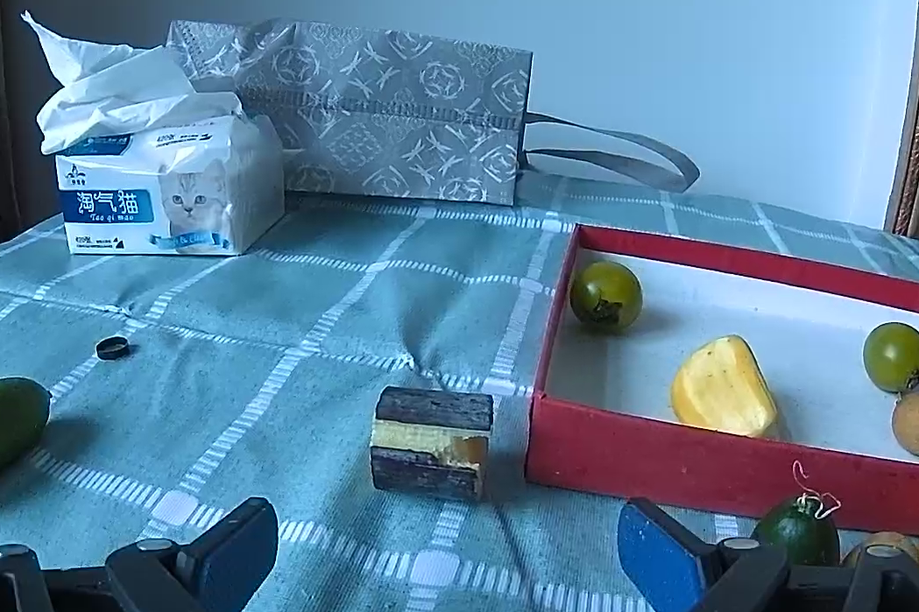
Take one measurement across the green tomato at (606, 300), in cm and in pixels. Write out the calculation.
Actual size ≈ 3.4 cm
Edges: (606, 261), (606, 331)
Size in the image = 331 - 261 = 70 px
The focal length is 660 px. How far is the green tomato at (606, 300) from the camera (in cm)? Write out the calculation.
Distance from the camera = focal length × actual size / size in the image = 660 × 3.4 / 70 = 32.1 cm
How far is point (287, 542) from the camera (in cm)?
18.5
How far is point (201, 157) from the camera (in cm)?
35.0
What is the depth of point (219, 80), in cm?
40.7
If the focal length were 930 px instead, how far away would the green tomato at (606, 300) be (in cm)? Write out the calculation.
Distance from the camera = focal length × actual size / size in the image = 930 × 3.4 / 70 = 45.2 cm
